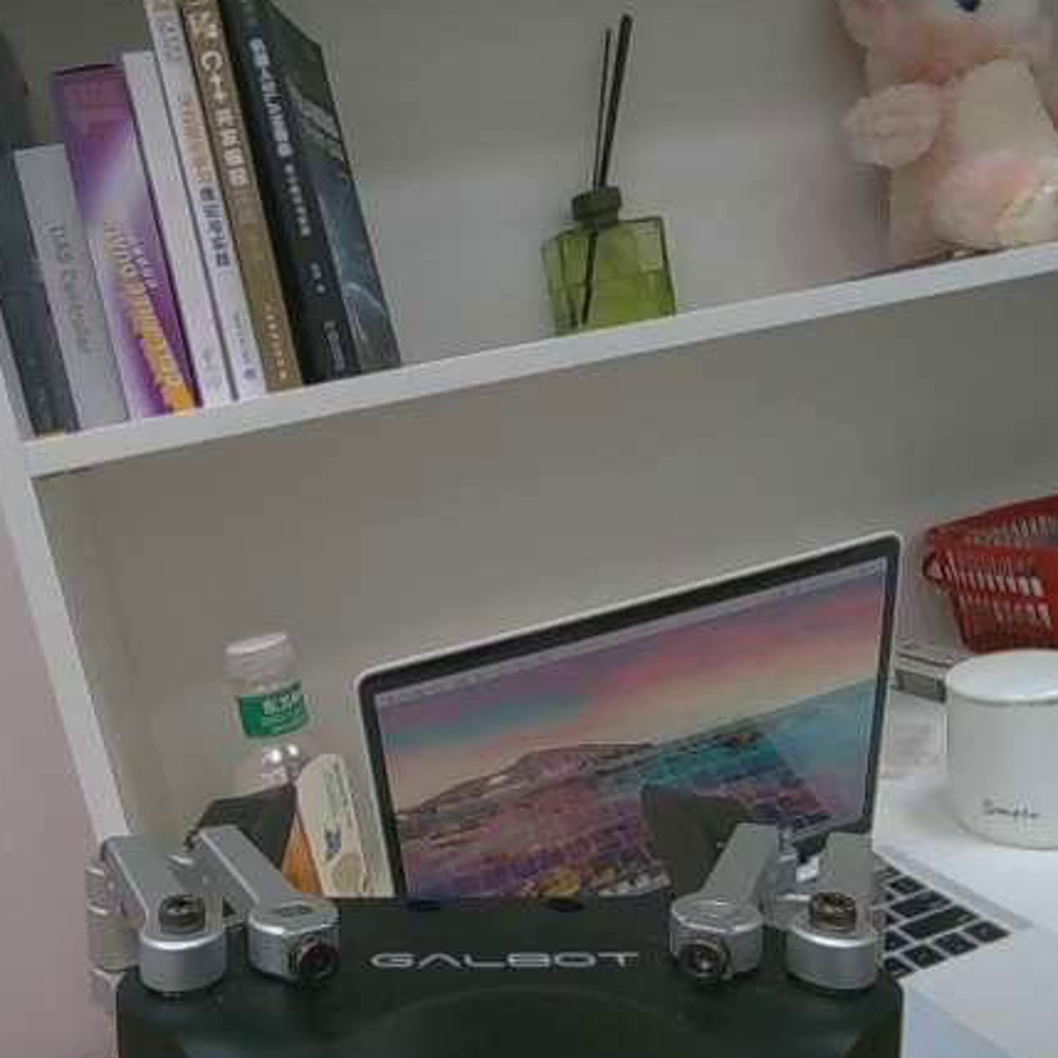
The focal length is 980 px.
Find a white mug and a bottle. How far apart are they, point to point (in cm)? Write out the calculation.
White mug: pixel (1039, 779), depth: about 55.1 cm
Bottle: pixel (609, 273), depth: about 77.7 cm
Offset in the image plane: about 41.5 cm
Depth offset = 77.7 - 55.1 = 22.6 cm
Straight-line distance = sqrt(offset in the image plane^2 + depth offset^2) = sqrt(41.5^2 + 22.6^2) = 47.3 cm
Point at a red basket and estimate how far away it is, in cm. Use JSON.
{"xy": [1022, 587], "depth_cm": 79.5}
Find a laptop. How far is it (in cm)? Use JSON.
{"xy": [735, 688], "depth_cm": 51.2}
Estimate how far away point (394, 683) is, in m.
0.447
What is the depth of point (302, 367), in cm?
59.9
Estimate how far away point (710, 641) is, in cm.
49.4
